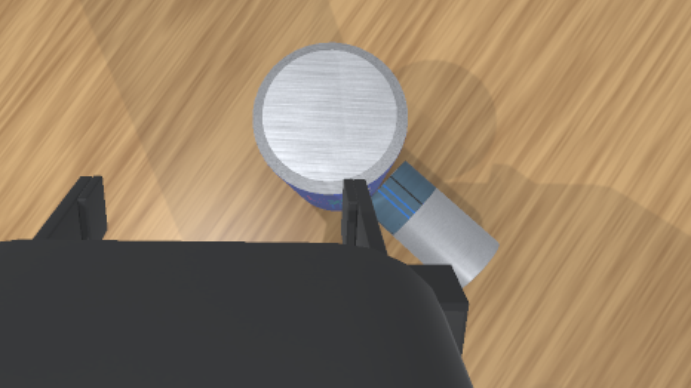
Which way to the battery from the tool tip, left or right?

right

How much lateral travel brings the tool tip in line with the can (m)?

0.032 to the right

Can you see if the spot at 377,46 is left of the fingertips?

no

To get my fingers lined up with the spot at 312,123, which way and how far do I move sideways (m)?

0.026 to the right

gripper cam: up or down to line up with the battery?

down

